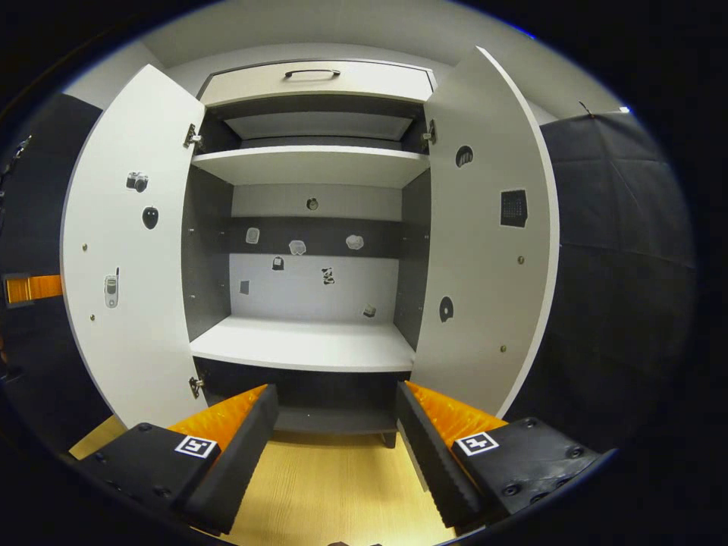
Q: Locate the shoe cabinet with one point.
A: (311, 227)
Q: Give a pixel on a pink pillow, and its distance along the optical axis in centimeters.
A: No pink pillow in view, so I can't say.
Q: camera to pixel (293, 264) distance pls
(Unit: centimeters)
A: 66.9 cm.
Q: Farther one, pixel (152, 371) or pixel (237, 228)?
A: Pixel (237, 228).
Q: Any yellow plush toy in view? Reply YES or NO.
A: NO.
